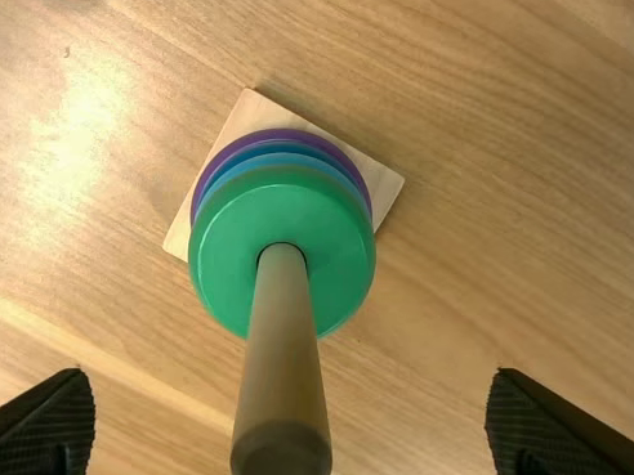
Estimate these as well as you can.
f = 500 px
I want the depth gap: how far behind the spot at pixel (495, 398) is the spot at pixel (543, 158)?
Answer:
Approximately 0.153 metres.
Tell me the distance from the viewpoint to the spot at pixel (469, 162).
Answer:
Approximately 0.246 metres.
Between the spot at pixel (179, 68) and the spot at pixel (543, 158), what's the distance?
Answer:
Approximately 0.180 metres.
